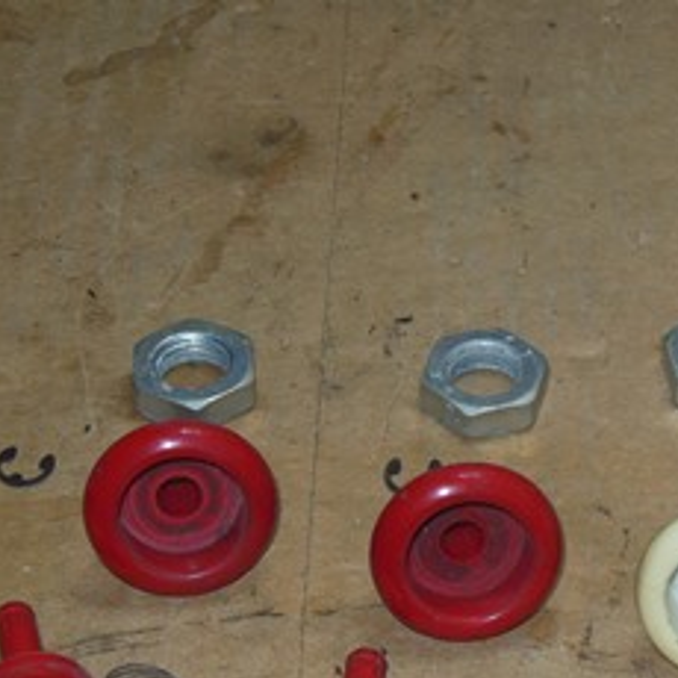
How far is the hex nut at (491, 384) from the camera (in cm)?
44.3
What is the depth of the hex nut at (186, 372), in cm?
44.4
